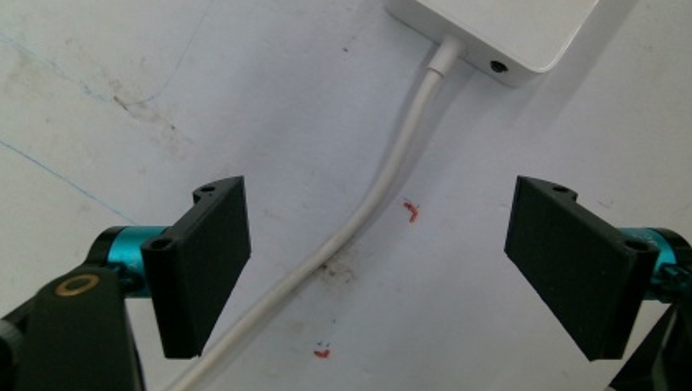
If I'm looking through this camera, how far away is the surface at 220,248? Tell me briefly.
9.2 cm.
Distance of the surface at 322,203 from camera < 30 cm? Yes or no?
yes
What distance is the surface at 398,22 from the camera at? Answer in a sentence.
The camera is 18.7 cm from the surface at 398,22.
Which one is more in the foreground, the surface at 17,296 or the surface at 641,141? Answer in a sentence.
The surface at 641,141 is the nearer one.
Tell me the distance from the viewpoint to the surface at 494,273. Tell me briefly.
Maybe 19.6 cm.
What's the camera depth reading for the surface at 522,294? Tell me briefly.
Somewhere near 19.6 cm.
